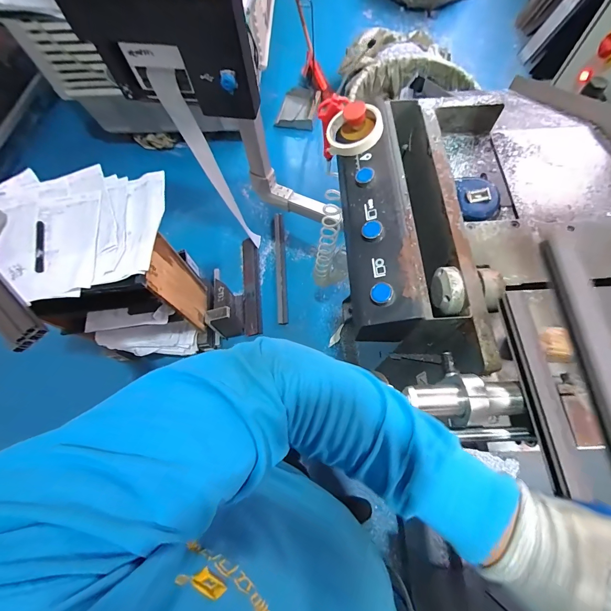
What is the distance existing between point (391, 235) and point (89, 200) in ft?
2.733

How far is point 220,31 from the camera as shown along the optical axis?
642mm

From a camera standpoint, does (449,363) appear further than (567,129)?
No

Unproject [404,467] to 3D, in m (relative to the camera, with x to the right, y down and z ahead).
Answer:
(0.075, 0.122, 0.240)

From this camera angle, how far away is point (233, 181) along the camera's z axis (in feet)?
6.246

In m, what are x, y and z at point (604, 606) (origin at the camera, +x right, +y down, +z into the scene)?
(0.185, 0.186, 0.197)

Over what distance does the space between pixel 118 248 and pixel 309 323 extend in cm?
92.9

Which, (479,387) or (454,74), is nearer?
(479,387)

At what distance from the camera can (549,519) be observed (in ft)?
0.739

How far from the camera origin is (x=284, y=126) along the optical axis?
211.9 centimetres

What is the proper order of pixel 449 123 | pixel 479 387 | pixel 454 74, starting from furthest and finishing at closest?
pixel 454 74
pixel 449 123
pixel 479 387

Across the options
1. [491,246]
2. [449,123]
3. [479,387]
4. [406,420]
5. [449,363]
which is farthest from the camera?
[449,123]

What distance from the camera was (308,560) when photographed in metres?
0.293

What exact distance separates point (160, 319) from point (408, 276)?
37.70 inches

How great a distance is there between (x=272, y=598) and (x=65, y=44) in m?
2.319

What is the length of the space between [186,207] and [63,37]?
92.0 centimetres

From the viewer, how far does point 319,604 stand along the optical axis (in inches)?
9.92

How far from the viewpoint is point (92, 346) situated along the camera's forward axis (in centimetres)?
148.9

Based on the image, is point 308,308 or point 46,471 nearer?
point 46,471

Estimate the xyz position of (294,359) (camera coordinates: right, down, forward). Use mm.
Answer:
(-9, 47, 278)

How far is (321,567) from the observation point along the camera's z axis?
0.301 metres

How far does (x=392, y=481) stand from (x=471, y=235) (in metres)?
0.406

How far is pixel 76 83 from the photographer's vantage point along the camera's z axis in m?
1.605
